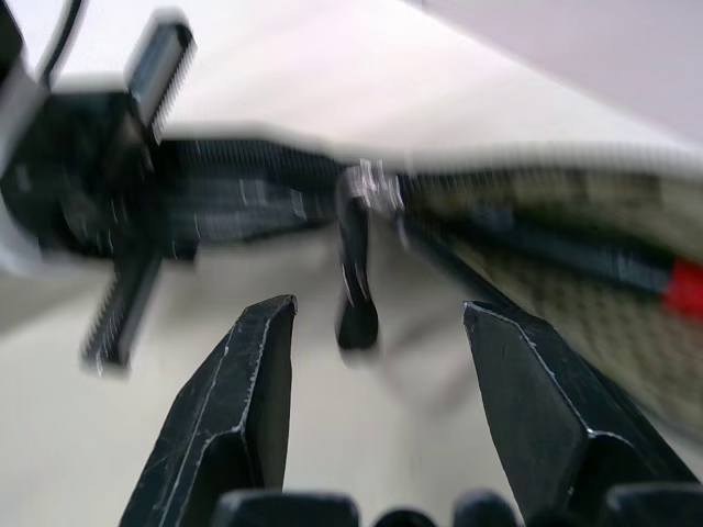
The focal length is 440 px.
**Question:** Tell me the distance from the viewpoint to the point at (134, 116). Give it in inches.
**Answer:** 5.2 inches

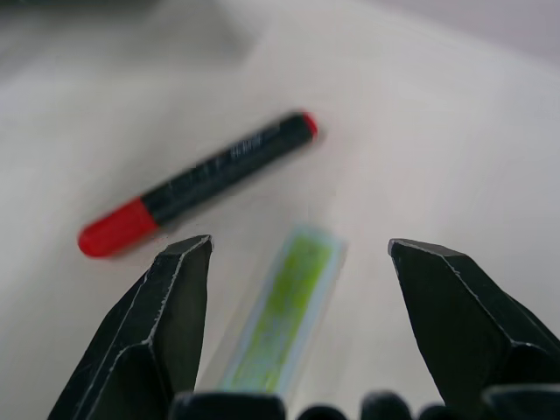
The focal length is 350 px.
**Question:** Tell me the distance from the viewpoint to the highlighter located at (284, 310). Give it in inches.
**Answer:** 6.1 inches

